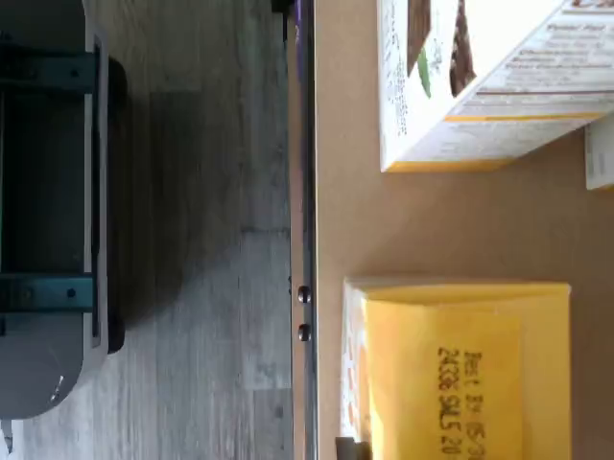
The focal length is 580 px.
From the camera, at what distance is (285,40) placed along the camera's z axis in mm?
997

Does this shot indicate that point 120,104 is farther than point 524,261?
Yes

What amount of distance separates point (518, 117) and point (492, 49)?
5.2 centimetres

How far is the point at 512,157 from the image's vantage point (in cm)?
23.6

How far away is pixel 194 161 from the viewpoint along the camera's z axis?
0.984m

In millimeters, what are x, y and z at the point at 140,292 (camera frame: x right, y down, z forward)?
(-291, 87, 966)

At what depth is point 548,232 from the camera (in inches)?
10.37

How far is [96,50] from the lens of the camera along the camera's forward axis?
69.0cm

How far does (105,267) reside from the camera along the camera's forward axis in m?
0.710

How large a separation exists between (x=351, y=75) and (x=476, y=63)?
0.138 metres

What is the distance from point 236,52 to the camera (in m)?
0.999

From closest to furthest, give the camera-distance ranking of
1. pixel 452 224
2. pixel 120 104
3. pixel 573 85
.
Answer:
pixel 573 85, pixel 452 224, pixel 120 104

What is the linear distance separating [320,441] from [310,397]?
3.6 cm

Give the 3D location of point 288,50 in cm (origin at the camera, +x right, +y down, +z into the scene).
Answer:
(-4.5, -31.9, 97.3)

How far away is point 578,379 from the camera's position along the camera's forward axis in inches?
10.18

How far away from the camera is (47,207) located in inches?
25.34

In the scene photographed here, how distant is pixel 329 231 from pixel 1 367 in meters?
0.524

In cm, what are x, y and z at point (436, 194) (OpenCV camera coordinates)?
(5.5, -2.1, 26.2)

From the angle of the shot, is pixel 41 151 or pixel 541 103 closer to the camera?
pixel 541 103

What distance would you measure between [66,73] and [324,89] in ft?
1.518

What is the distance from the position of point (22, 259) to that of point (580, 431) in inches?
23.00

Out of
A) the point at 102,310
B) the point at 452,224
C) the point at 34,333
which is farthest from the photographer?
the point at 102,310

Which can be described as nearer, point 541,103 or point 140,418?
point 541,103
